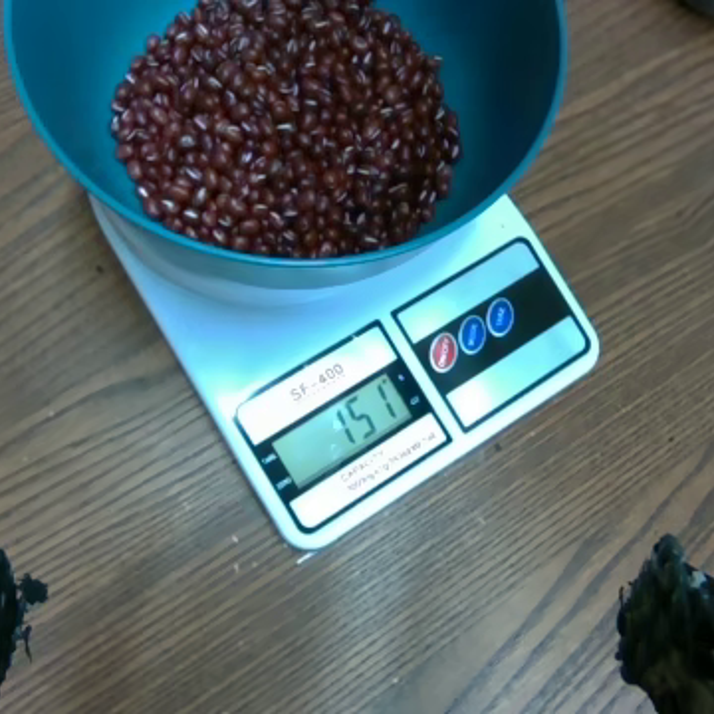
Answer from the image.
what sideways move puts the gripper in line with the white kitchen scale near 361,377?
Right by 1.0 cm
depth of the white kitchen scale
About 25.0 cm
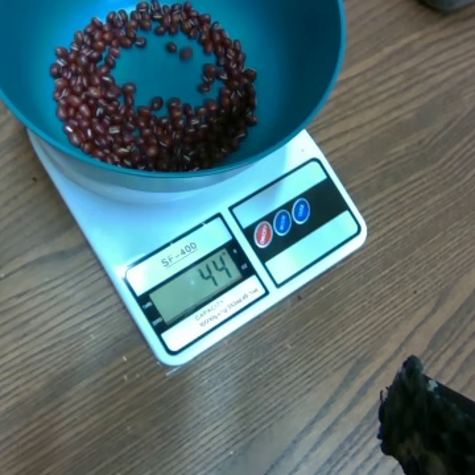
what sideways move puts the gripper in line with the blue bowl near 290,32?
Right by 5.4 cm
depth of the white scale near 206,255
About 24.8 cm
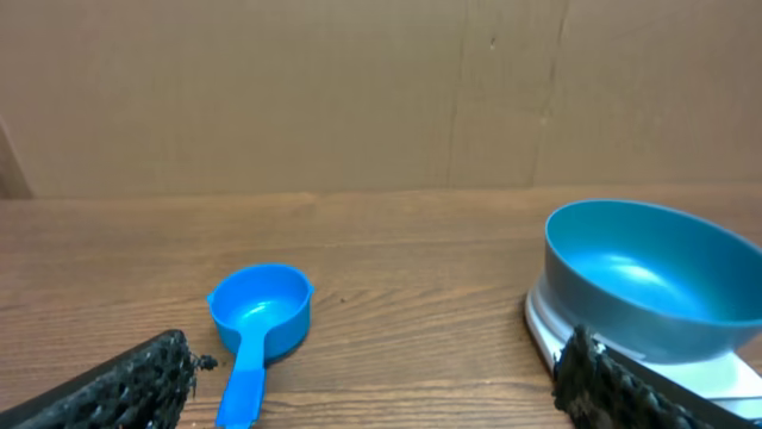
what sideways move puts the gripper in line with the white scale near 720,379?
Right by 26.4 cm
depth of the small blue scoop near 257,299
About 38.2 cm
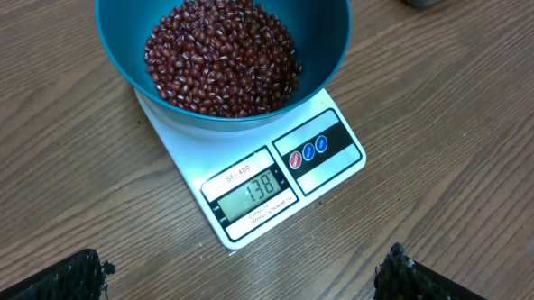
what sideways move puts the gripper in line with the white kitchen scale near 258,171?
Right by 1.0 cm
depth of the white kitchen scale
About 25.0 cm
